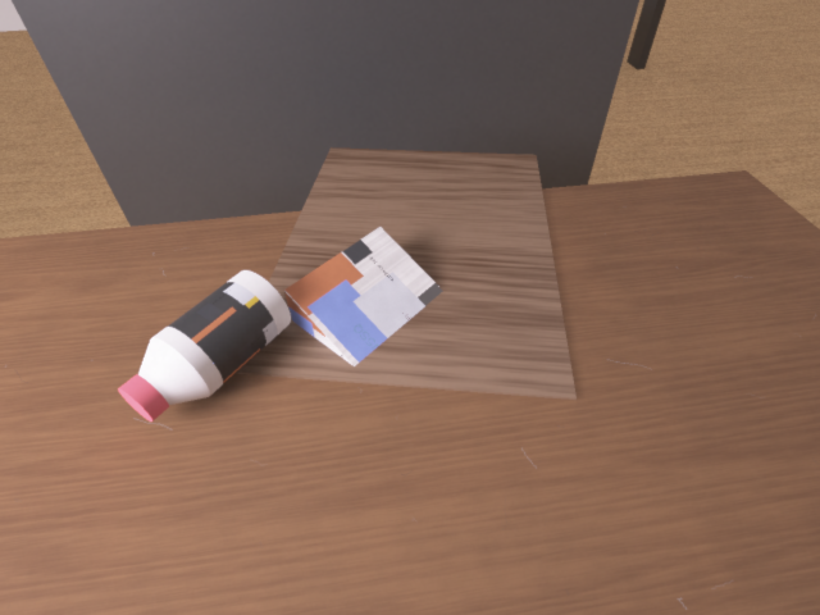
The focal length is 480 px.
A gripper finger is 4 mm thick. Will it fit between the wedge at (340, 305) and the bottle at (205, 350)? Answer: Yes.
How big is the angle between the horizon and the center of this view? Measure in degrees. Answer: 45
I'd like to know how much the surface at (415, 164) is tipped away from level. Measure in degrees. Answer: 0
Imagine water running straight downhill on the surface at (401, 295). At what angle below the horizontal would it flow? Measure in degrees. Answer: 25
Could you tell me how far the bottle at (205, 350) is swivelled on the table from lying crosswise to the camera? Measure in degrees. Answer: 57
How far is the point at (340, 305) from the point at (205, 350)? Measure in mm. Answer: 108
